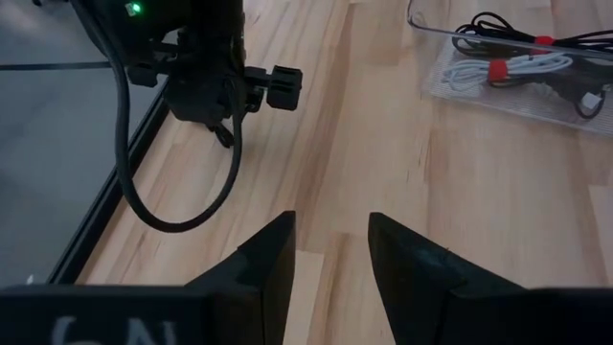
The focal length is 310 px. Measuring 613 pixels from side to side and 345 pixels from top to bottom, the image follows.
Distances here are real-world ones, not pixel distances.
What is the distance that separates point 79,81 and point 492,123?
2705 mm

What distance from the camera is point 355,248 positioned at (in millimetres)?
310

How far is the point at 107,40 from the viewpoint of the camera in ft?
0.693

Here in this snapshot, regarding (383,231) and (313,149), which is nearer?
(383,231)

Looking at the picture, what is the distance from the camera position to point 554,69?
1.061 ft

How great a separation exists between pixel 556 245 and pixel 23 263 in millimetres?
2024

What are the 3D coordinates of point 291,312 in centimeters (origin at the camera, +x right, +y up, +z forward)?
(-1.6, -13.0, 29.4)

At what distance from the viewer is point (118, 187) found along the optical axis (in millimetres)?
417

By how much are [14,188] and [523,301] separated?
95.84 inches

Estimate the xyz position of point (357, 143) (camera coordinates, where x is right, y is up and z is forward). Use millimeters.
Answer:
(59, 39, 373)

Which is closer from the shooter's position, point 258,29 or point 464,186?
point 464,186

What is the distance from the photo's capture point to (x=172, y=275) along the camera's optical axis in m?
0.342

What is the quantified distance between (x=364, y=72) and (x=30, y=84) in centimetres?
296.5

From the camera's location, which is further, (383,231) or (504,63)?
(504,63)

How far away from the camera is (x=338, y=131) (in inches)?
15.31

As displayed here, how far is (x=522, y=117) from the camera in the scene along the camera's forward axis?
33.9cm

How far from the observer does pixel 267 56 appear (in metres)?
0.499

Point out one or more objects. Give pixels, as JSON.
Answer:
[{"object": "white cable", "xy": [512, 69]}]
